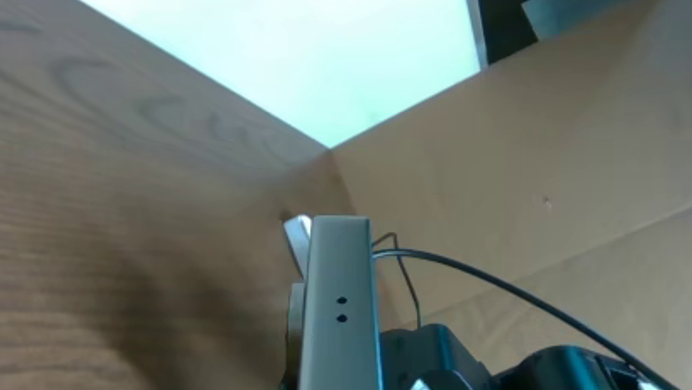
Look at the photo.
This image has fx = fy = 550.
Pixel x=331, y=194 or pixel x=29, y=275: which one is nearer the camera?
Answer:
Pixel x=29, y=275
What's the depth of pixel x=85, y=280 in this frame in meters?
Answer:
Around 0.375 metres
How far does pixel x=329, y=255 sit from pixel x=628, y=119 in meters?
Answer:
Around 1.050 metres
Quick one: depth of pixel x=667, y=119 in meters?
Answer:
Around 0.983 metres
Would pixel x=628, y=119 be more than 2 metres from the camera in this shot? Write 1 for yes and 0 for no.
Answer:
0
